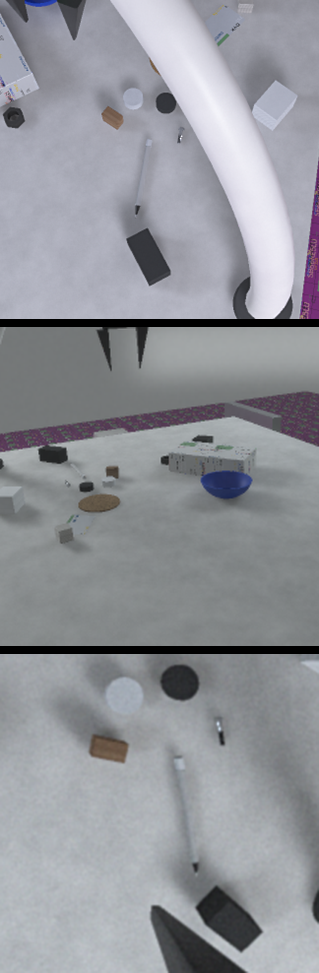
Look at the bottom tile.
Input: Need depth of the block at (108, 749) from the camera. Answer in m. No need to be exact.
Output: 0.36 metres.
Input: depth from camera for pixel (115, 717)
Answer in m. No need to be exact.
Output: 0.38 metres.
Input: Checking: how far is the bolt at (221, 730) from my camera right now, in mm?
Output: 405 millimetres.
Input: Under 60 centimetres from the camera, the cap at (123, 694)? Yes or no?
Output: Yes.
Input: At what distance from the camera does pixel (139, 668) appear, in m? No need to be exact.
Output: 0.37 metres.
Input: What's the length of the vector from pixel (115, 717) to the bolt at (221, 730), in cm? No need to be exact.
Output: 11 centimetres.
